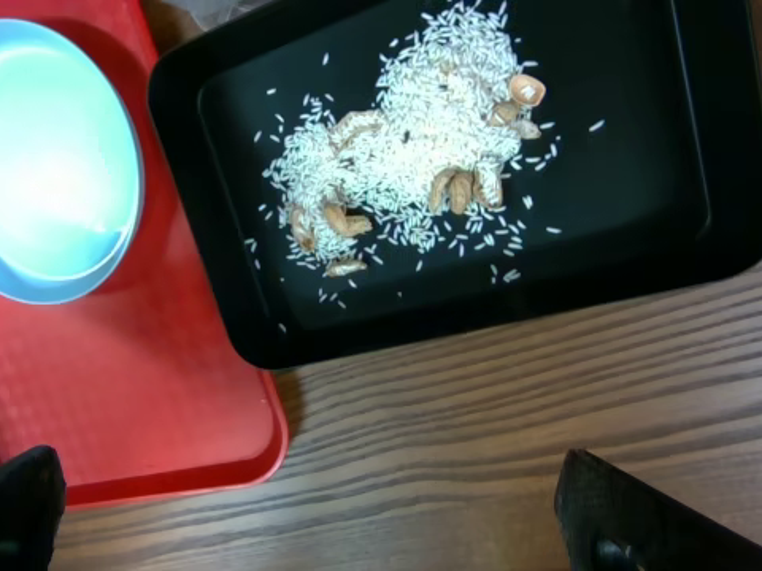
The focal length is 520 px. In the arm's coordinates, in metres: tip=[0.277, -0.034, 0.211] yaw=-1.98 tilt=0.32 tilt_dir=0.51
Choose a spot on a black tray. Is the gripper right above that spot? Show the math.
Black tray: at (658, 195)
Spot straight below the gripper: (408, 259)
Gap right in the picture ≈ 0.124 m
Gap up in the picture ≈ 0.039 m
Picture right, in the arm's axes = (cos(yaw), sin(yaw)) = (cos(-1.98), sin(-1.98)) = (-0.398, -0.917)
Picture up, in the arm's axes = (-sin(yaw), cos(yaw)) = (0.917, -0.398)
Move = gap right * picture right + gap up * picture up = 0.124 * (-0.398, -0.917) + 0.039 * (0.917, -0.398) = (-0.014, -0.129) m
Target = tip + move = (0.277, -0.034) + (-0.014, -0.129) = (0.263, -0.163) m
Length of the move = sqrt((-0.014)^2 + (-0.129)^2) = 0.130 m
Lined up (within 0.02 m)? 0.130 >= 0.02, so no
